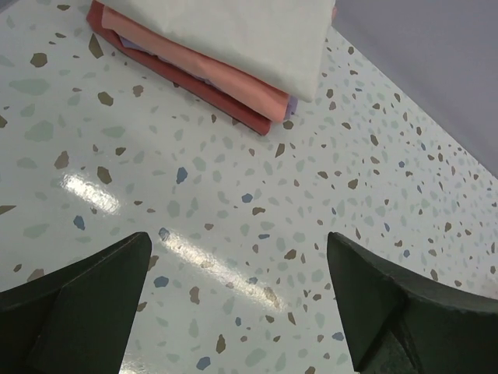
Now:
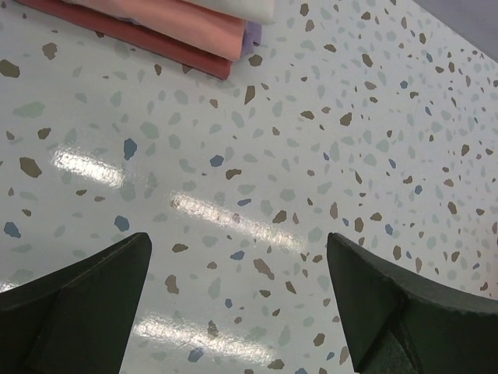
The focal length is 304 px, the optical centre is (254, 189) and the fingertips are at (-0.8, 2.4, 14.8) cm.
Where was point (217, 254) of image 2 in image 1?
[235, 276]
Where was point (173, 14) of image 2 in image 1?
[240, 82]
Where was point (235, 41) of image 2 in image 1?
[281, 109]
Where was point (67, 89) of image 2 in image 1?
[144, 121]
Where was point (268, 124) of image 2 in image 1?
[291, 176]
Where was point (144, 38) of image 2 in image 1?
[209, 94]
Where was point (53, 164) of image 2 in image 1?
[121, 176]
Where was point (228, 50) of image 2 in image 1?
[274, 115]
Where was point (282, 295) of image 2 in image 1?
[283, 324]
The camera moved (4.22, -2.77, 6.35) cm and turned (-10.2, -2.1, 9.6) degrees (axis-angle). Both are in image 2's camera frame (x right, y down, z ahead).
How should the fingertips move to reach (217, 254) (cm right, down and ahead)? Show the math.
Match in image 1: (235, 276)
Lens distortion: small
Without the rotation = (235, 276) rotated by (10.2, 2.1, -9.6) degrees = (256, 221)
Shift in x = 256 - 217 = 39 px
Pixels from centre = 256 - 254 = 2 px
Depth = (focal length * move right - pixels from centre * move ahead) / shift = (304 * 4.22 - 2 * 6.35) / 39 = (1282.88 - 12.7) / 39 = 1270.18 / 39 = 32.6 cm
Right of the camera = (x - centre x) * depth / focal length = (217 - 254) * 32.6 / 304 = -4.0 cm
Down from the camera = (y - centre y) * depth / focal length = (254 - 189) * 32.6 / 304 = 7.0 cm
Offset = (right, down, depth) - fingertips = (-4.0, 7.0, 32.6) - (-0.8, 2.4, 14.8) = (-3.2, 4.6, 17.8) cm
Is that point where the fingertips would close? no
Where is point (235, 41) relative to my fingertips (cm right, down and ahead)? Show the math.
Match in image 1: (281, 109)
Lens distortion: small
Without the rotation = (281, 109) rotated by (10.2, 2.1, -9.6) degrees = (275, 43)
Shift in x = 275 - 235 = 40 px
Pixels from centre = 275 - 254 = 21 px
Depth = (focal length * move right - pixels from centre * move ahead) / shift = (304 * 4.22 - 21 * 6.35) / 40 = (1282.88 - 133.35) / 40 = 1149.53 / 40 = 28.7 cm
Right of the camera = (x - centre x) * depth / focal length = (235 - 254) * 28.7 / 304 = -1.8 cm
Down from the camera = (y - centre y) * depth / focal length = (41 - 189) * 28.7 / 304 = -14.0 cm
Offset = (right, down, depth) - fingertips = (-1.8, -14.0, 28.7) - (-0.8, 2.4, 14.8) = (-1.0, -16.4, 13.9) cm
Is that point where the fingertips would close? no
